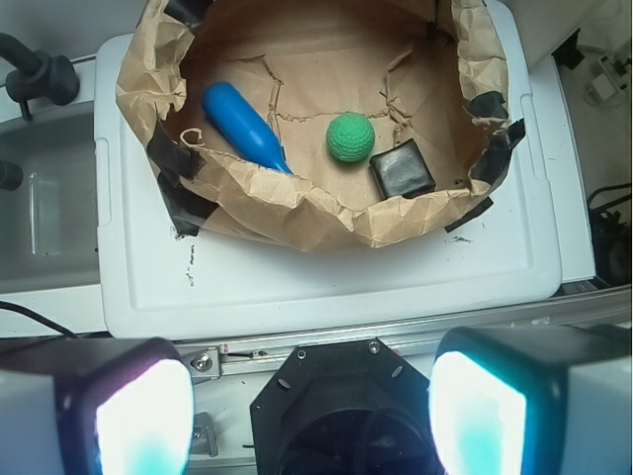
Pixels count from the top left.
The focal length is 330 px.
The green ball lies at roughly 0.261 metres from the camera.
The breadth of the green ball is about 0.040 metres.
Between the brown paper-lined basin and the white lid, the nearer to the camera turns out to be the brown paper-lined basin.
